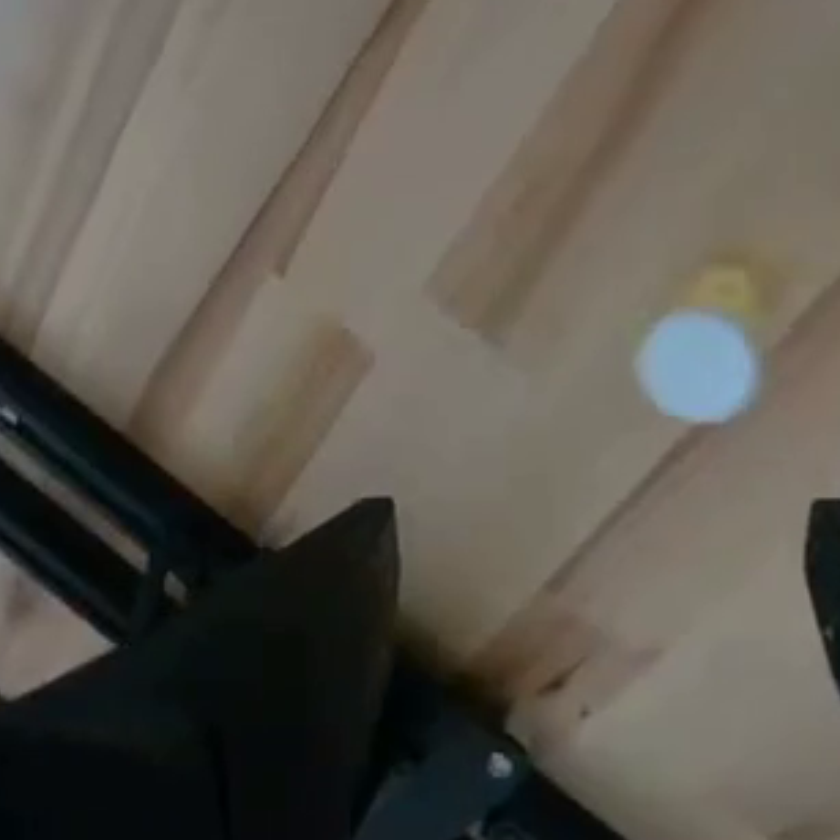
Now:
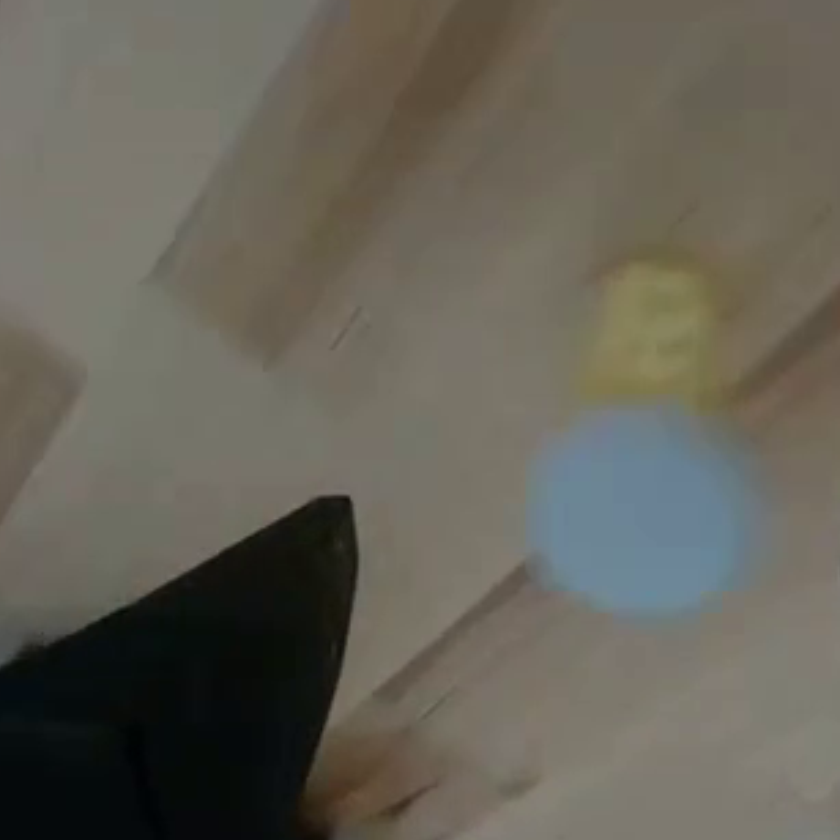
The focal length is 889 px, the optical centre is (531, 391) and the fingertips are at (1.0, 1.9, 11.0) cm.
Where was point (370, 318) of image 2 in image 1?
[552, 311]
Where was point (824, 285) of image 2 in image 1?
[827, 275]
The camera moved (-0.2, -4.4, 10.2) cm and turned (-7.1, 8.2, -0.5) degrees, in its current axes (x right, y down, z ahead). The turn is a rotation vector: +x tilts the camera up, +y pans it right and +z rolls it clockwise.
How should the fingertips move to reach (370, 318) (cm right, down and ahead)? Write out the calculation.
In image 1: (552, 311)
Lens distortion: small
Without the rotation = (552, 311) rotated by (7.1, -8.2, 0.5) degrees = (424, 197)
Shift in y = 197 − 318 = -121 px
Pixels from centre = 197 − 391 = -194 px
Depth = (focal length × move down − pixels from centre × move ahead) ÷ shift = (889 × (-4.4) − (-194) × 10.2) ÷ (-121) = (-3911.6 − (-1978.8)) ÷ (-121) = -1932.8 ÷ (-121) = 16.0 cm
Right of the camera = (x − centre x) × depth ÷ focal length = (370 − 531) × 16.0 ÷ 889 = -2.9 cm
Down from the camera = (y − centre y) × depth ÷ focal length = (318 − 391) × 16.0 ÷ 889 = -1.3 cm
Offset = (right, down, depth) − fingertips = (-2.9, -1.3, 16.0) − (1.0, 1.9, 11.0) = (-3.9, -3.2, 5.0) cm
Between the fingers? no
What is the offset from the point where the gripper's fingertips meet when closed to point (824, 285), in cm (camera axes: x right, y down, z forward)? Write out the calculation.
In image 1: (827, 275)
Lens distortion: small
Without the rotation = (827, 275) rotated by (7.1, -8.2, 0.5) degrees = (698, 169)
Shift in x = 698 − 824 = -126 px
Pixels from centre = 698 − 531 = 167 px
Depth = (focal length × move right − pixels from centre × move ahead) ÷ shift = (889 × (-0.2) − 167 × 10.2) ÷ (-126) = (-177.8 − 1703.4) ÷ (-126) = -1881.2 ÷ (-126) = 14.9 cm
Right of the camera = (x − centre x) × depth ÷ focal length = (824 − 531) × 14.9 ÷ 889 = 4.9 cm
Down from the camera = (y − centre y) × depth ÷ focal length = (285 − 391) × 14.9 ÷ 889 = -1.8 cm
Offset = (right, down, depth) − fingertips = (4.9, -1.8, 14.9) − (1.0, 1.9, 11.0) = (3.9, -3.7, 3.9) cm
Between the fingers? no
